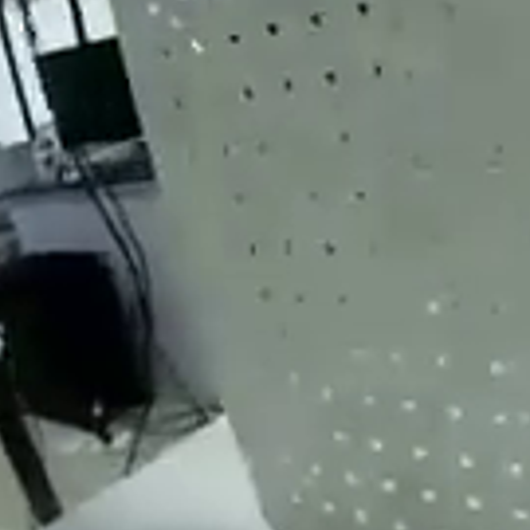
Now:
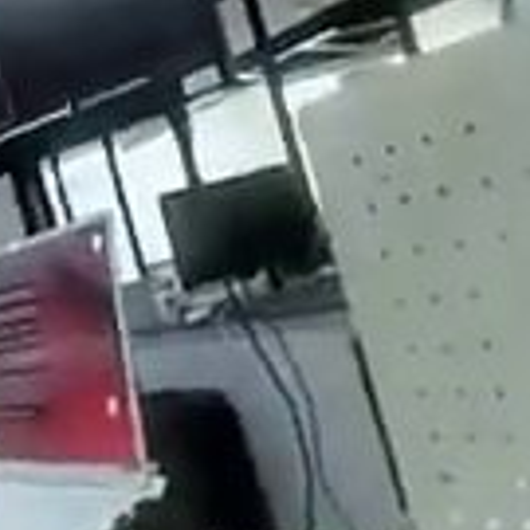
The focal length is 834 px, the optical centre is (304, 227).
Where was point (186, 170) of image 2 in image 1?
[75, 30]
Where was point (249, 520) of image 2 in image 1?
[121, 382]
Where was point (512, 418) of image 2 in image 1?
[308, 280]
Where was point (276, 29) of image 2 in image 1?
out of view
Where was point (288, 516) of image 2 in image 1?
[164, 378]
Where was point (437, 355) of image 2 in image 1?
[235, 212]
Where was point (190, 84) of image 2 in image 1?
out of view
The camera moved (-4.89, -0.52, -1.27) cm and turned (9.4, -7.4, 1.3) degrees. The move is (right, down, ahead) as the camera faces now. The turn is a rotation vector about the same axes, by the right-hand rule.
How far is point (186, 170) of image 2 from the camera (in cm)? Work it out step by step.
In image 1: (75, 30)
Lens distortion: too large to triangulate
Estimated depth ≈ 581.9 cm
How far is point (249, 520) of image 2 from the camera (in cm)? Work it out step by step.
In image 1: (121, 382)
Lens distortion: too large to triangulate
Estimated depth ≈ 260.4 cm
